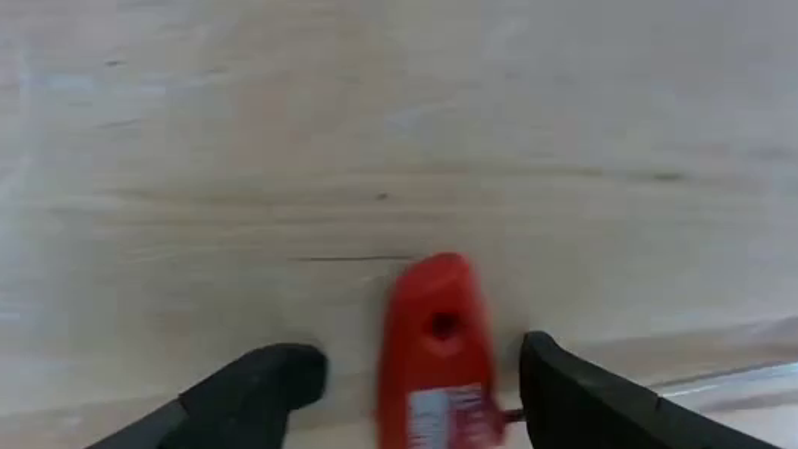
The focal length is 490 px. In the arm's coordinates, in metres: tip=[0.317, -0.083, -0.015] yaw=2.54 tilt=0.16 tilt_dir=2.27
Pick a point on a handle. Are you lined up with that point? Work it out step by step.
Handle: pixel (436, 395)
Where the gripper would land: (408, 360)
Offset right in the picture ≈ 0.003 m
Offset up in the picture ≈ -0.001 m
Picture right, in the arm's axes = (cos(yaw), sin(yaw)) = (cos(2.54), sin(2.54)) = (-0.824, 0.566)
Picture up, in the arm's axes = (-sin(yaw), cos(yaw)) = (-0.566, -0.824)
Move = offset right × picture right + offset up × picture up = 0.003 × (-0.824, 0.566) + (-0.001) × (-0.566, -0.824) = (-0.002, 0.003) m
Goal = tip + move = (0.317, -0.083) + (-0.002, 0.003) = (0.315, -0.080) m
Length of the move = √((-0.002)² + 0.003²) = 0.004 m
Lined up (within 0.02 m)? 0.004 < 0.02, so yes
